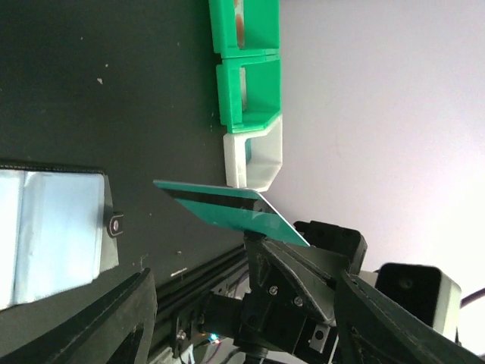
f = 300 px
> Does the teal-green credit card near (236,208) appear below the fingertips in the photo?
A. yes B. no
B
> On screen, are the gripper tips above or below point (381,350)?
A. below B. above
B
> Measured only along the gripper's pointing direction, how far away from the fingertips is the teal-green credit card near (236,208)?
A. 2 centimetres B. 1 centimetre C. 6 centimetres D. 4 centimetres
C
